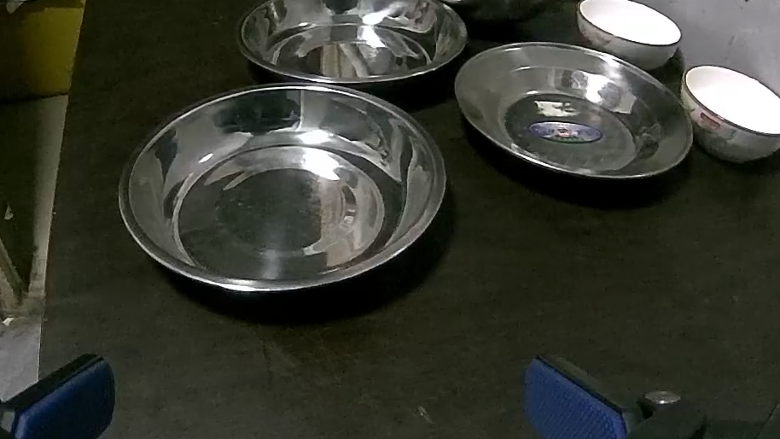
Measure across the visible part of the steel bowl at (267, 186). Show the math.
True size ≈ 16.6 cm
Edges: (120, 201), (444, 174)
Size in the image = √((444 − 120)² + (201 − 174)²) = 325 px
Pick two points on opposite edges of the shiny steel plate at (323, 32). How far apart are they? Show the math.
True size ≈ 17.0 cm
Edges: (239, 34), (466, 34)
Size in the image = 466 − 239 = 227 px
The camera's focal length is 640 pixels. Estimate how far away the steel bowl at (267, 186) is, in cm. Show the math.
Distance = focal length × true size / size in the image = 640 × 16.6 / 325 = 32.7 cm
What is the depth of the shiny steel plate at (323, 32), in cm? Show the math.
Distance = focal length × true size / size in the image = 640 × 17.0 / 227 = 47.9 cm
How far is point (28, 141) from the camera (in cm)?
172.9
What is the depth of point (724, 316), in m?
0.281
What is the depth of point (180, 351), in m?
0.281
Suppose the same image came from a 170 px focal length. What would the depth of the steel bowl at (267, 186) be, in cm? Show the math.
Distance = focal length × true size / size in the image = 170 × 16.6 / 325 = 8.7 cm
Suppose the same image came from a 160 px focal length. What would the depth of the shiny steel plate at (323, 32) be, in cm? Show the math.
Distance = focal length × true size / size in the image = 160 × 17.0 / 227 = 12.0 cm
